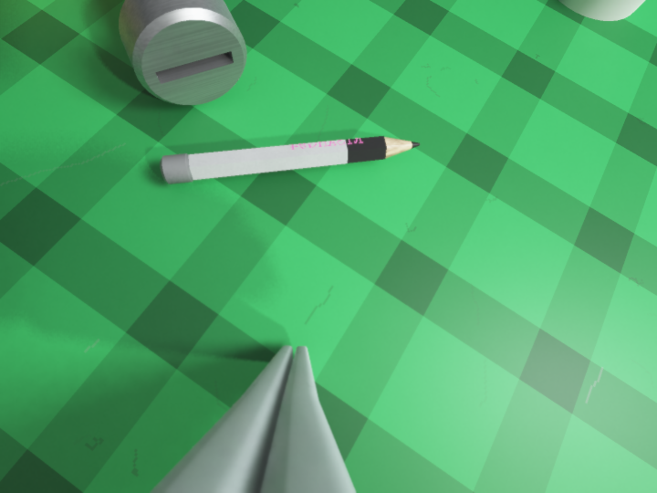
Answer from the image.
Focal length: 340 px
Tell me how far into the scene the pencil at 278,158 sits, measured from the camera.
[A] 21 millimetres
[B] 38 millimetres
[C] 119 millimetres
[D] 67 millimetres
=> [C] 119 millimetres
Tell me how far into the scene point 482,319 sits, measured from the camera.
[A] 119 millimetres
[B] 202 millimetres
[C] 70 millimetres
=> [A] 119 millimetres
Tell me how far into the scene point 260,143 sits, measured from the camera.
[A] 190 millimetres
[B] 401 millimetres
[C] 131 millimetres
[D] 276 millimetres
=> [C] 131 millimetres
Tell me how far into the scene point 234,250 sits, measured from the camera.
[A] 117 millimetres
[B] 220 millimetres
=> [A] 117 millimetres
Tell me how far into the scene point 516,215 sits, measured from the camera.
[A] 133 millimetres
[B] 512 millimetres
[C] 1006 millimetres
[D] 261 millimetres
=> [A] 133 millimetres
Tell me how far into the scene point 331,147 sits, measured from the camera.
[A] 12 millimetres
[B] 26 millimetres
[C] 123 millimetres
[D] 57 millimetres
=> [C] 123 millimetres
